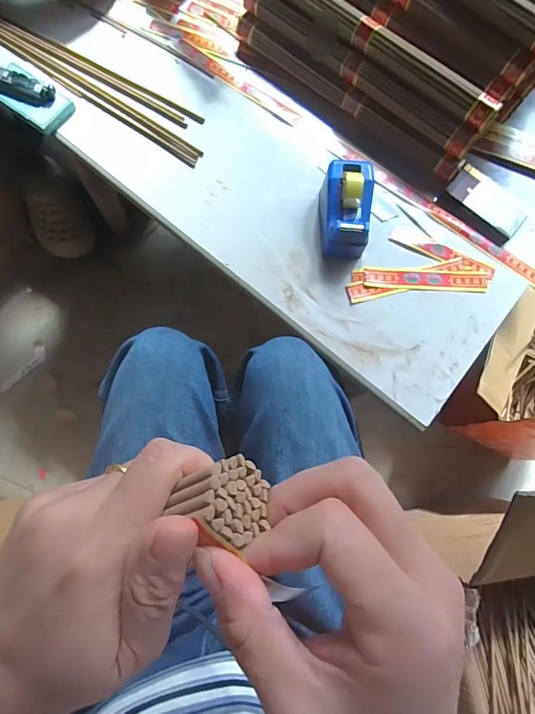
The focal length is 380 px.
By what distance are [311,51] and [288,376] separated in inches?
16.56

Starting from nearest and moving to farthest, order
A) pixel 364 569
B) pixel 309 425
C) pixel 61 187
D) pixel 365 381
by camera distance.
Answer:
pixel 364 569, pixel 309 425, pixel 365 381, pixel 61 187

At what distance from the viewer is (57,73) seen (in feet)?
1.647

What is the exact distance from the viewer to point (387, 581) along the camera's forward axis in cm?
11.4

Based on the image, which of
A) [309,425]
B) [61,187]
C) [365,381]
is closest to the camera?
[309,425]

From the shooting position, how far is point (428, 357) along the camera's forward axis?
441 mm

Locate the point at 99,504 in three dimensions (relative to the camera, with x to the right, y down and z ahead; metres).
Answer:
(-0.061, 0.053, 0.138)

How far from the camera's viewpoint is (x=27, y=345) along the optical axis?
84.3 cm

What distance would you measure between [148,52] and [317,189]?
305 millimetres

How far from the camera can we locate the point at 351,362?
0.437m

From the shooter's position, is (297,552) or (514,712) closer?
(297,552)

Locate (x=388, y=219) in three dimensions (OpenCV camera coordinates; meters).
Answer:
(0.151, -0.172, 0.480)

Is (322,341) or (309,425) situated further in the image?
(322,341)

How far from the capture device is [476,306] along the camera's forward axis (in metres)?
0.458

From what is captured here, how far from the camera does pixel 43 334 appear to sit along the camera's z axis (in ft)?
2.805

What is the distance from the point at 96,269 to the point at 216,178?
20.54 inches

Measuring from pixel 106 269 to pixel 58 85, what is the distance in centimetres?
43.1

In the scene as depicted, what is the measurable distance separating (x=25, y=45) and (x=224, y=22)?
270mm

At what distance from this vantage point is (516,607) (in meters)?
0.504

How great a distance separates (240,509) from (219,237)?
1.275ft

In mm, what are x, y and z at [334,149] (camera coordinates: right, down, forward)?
(87, -269, 496)

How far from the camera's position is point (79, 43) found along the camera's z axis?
518 mm
